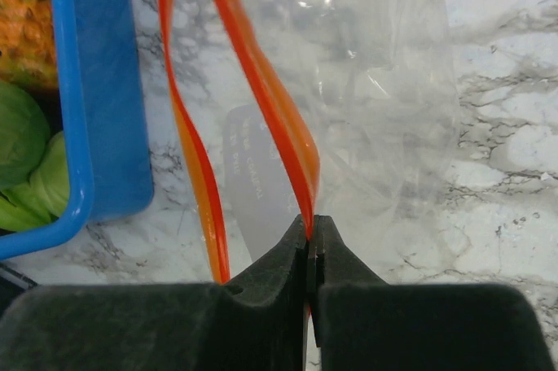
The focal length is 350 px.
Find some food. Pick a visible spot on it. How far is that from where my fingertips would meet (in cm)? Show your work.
Where the fingertips would meet: pixel (313, 221), depth ≈ 14.9 cm
Food: pixel (14, 122), depth ≈ 29.8 cm
Forward = object depth − fingertip depth = 29.8 − 14.9 = 14.9 cm
Right of the fingertips ≈ -26.3 cm
Down from the fingertips ≈ -6.6 cm
Total distance = √(forward² + right² + down²) = √(14.9² + (-26.3)² + (-6.6)²) = 30.9 cm
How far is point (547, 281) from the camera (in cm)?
31.4
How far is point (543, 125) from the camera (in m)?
0.329
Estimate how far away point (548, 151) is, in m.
0.325
